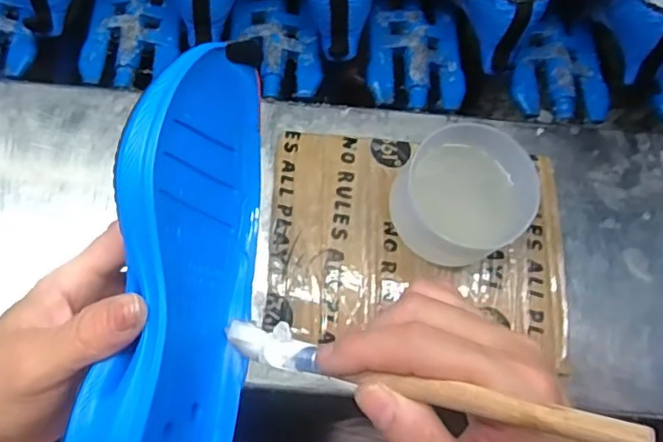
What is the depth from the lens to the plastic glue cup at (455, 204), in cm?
45.3
